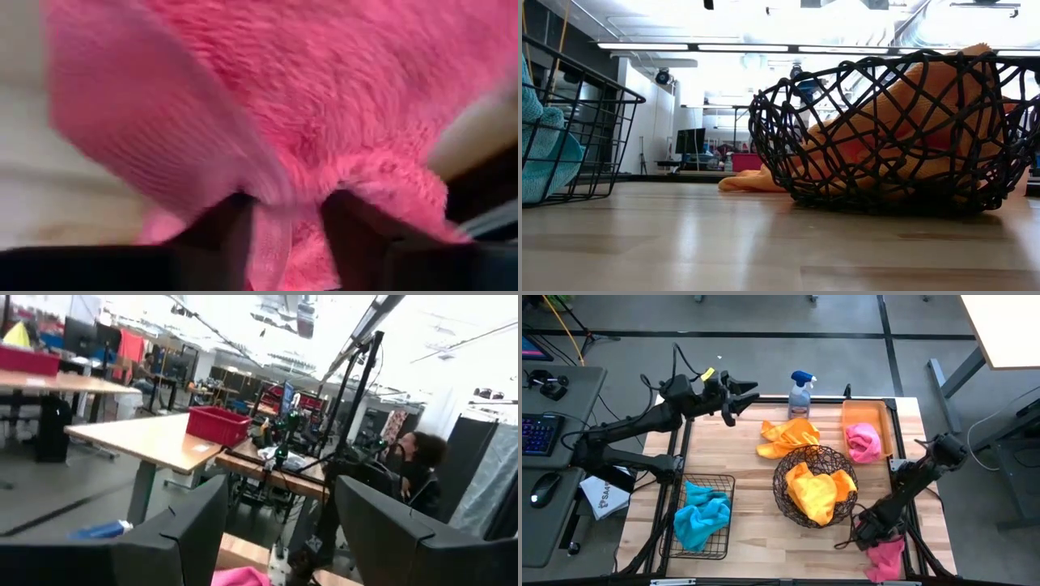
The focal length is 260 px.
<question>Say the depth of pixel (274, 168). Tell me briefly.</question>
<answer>Roughly 9.7 cm.</answer>
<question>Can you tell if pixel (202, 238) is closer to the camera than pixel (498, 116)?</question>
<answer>Yes.</answer>
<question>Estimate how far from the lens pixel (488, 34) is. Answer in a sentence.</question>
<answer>I'd estimate 8.4 cm.</answer>
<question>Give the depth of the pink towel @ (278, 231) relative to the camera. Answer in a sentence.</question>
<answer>It's 11.5 cm away.</answer>
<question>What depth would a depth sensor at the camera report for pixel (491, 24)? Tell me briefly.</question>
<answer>Looks like 8.1 cm.</answer>
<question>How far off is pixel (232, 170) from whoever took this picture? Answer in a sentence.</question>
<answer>It's roughly 9.8 cm from the lens.</answer>
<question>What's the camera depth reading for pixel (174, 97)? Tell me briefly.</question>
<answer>Roughly 8.4 cm from the viewpoint.</answer>
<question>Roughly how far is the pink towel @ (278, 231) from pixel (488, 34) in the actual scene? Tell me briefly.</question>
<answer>Best guess: 10.3 cm.</answer>
